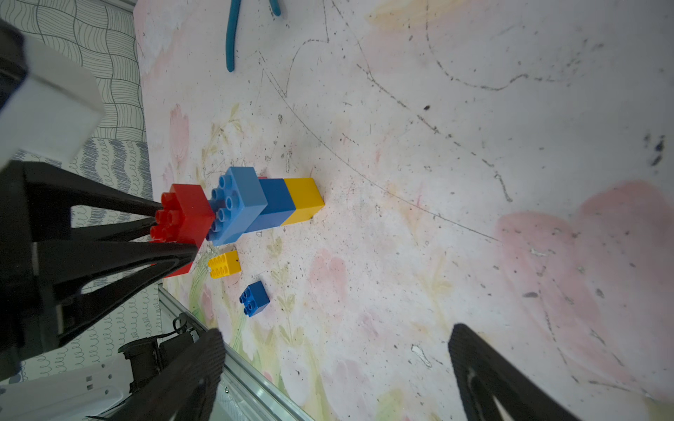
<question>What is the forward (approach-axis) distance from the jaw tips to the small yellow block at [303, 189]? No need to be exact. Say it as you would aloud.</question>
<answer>Fifteen centimetres</answer>
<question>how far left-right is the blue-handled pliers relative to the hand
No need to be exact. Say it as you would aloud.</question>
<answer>Left thirteen centimetres</answer>
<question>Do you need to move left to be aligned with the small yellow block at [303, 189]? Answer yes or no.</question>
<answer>Yes</answer>
